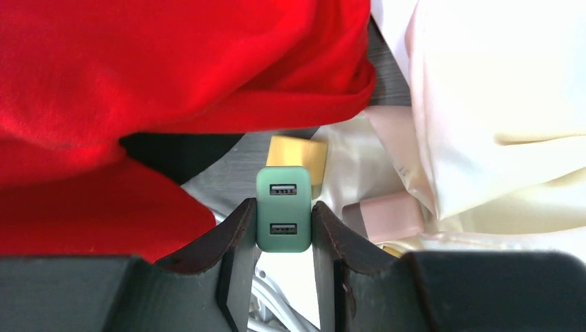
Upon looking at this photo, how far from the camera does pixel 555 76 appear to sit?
4.73 inches

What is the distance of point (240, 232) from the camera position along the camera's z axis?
0.099 meters

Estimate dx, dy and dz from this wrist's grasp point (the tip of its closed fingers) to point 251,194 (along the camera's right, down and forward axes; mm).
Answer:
(-30, 4, 116)

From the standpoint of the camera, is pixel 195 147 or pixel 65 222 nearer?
pixel 65 222

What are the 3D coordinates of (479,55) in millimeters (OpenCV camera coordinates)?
(85, -51, 132)

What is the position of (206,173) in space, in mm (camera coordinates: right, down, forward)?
(-79, 4, 288)

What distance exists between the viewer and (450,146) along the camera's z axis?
4.59 inches

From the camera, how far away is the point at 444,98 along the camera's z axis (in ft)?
0.410

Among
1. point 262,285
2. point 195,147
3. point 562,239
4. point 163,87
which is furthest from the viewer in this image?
point 262,285

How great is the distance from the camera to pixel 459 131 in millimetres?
119

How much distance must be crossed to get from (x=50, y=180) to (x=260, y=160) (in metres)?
0.164

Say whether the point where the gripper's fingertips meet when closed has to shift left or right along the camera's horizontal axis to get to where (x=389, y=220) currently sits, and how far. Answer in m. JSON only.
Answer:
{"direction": "right", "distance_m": 0.062}

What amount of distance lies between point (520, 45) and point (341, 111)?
0.283 ft

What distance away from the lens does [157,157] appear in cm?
16.1

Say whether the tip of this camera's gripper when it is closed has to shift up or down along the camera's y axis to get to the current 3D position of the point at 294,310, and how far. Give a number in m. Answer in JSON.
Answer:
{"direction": "down", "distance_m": 0.084}

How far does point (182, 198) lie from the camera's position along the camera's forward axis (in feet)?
0.511

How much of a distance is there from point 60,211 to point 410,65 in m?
0.153

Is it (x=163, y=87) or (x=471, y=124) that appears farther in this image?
(x=471, y=124)

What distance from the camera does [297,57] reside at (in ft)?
0.500

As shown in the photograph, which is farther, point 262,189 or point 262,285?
point 262,285

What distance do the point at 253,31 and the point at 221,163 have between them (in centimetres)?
17.0

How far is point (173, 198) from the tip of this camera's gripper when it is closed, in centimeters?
5.6

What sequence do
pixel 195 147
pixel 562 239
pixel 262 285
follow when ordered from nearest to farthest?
1. pixel 562 239
2. pixel 195 147
3. pixel 262 285

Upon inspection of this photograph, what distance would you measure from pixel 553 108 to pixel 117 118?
160 mm

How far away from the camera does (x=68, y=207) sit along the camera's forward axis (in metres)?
0.114

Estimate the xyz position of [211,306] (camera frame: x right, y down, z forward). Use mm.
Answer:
(-16, 28, 61)

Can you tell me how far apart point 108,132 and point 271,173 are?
6.9 centimetres
